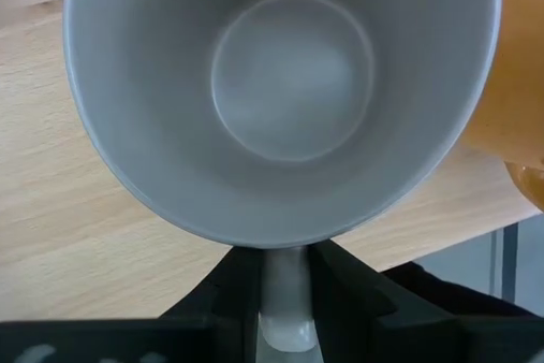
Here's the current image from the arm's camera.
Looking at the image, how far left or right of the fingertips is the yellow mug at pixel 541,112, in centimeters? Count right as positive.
9.4
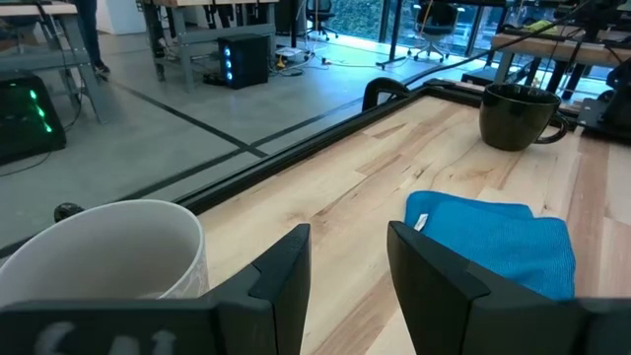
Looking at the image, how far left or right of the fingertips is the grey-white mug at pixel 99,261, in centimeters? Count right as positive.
-16.3
